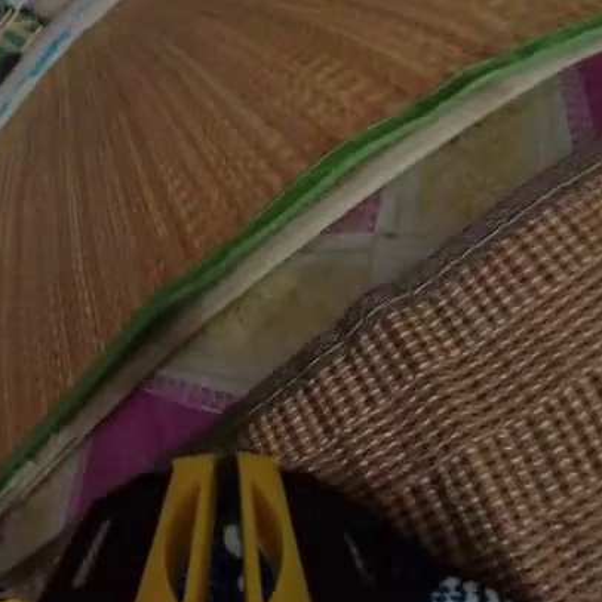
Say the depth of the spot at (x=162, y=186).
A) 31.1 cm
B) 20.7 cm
A) 31.1 cm
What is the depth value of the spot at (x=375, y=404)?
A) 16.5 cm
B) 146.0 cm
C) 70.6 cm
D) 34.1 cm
A) 16.5 cm
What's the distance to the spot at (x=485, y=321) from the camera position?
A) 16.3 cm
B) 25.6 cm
A) 16.3 cm
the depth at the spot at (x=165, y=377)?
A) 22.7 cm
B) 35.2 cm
A) 22.7 cm
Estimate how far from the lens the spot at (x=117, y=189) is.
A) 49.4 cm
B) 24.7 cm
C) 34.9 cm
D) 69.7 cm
C) 34.9 cm
